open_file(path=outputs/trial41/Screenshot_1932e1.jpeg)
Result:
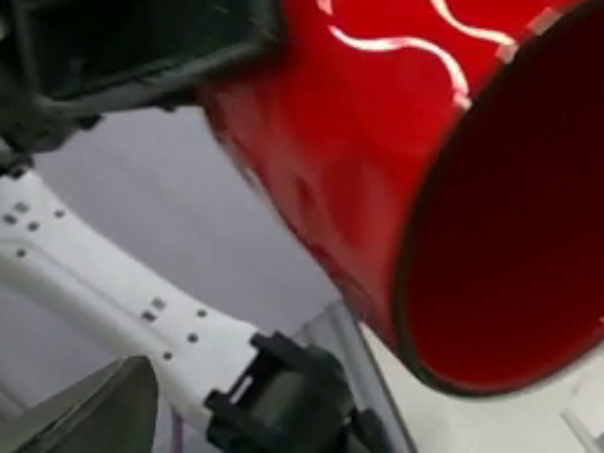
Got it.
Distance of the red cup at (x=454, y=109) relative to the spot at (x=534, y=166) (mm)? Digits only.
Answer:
69
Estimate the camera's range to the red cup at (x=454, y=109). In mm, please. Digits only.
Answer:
134
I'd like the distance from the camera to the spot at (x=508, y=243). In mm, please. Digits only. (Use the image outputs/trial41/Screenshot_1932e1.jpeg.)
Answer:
195
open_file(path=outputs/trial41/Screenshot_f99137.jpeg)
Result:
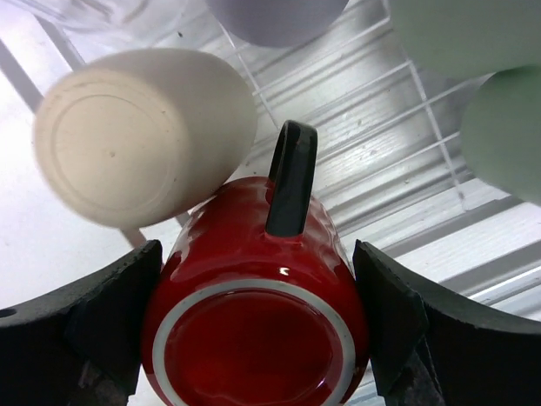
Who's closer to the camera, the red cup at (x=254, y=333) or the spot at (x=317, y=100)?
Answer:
red cup at (x=254, y=333)
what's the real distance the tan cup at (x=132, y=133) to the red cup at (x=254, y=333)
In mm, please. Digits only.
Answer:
74
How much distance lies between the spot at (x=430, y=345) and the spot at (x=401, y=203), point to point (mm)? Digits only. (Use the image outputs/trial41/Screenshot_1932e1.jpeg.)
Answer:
40
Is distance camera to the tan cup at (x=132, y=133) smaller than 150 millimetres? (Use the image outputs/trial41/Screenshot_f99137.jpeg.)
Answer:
yep
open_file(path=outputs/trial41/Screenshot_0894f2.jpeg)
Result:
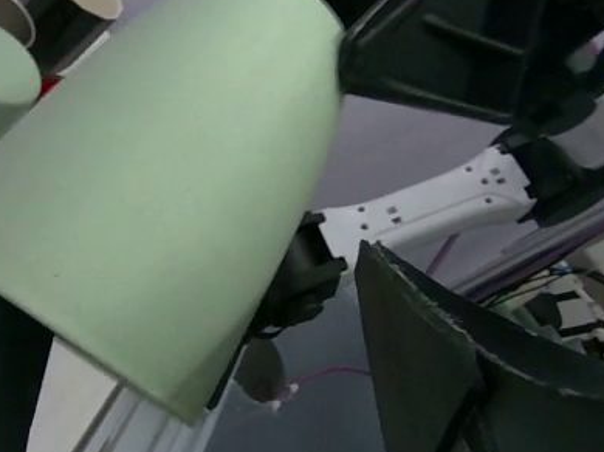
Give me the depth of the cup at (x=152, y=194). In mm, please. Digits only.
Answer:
119
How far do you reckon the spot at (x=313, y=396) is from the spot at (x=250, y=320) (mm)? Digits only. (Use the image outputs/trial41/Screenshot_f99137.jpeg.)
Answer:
35
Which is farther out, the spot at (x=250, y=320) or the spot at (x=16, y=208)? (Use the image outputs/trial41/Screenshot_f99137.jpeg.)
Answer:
spot at (x=16, y=208)
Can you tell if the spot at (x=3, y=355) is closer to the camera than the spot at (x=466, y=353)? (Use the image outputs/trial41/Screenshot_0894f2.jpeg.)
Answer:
nope
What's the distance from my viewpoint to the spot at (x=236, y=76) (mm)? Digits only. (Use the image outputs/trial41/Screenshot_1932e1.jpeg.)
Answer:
180
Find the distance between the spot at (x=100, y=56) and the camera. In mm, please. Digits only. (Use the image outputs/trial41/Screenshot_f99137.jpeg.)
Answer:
242
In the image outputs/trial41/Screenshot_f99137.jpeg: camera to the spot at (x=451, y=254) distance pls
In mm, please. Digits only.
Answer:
284
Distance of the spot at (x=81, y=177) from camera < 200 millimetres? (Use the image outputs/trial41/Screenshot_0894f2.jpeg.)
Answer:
yep
